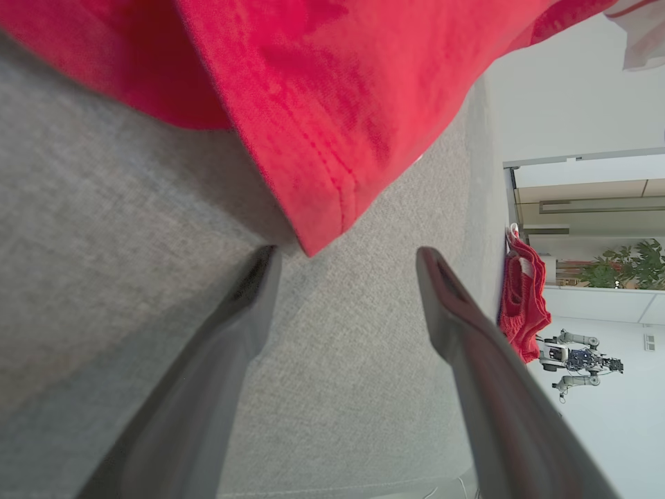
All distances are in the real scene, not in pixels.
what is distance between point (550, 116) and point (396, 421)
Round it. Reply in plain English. The segment joining point (550, 116) and point (396, 421) has a length of 0.79m.
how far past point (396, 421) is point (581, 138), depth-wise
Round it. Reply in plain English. Depth-wise, point (581, 138) exceeds point (396, 421) by 0.57m.
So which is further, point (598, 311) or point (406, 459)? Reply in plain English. In this photo, of point (598, 311) and point (406, 459), the more distant one is point (598, 311).
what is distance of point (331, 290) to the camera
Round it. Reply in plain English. Point (331, 290) appears at a camera distance of 0.12m.
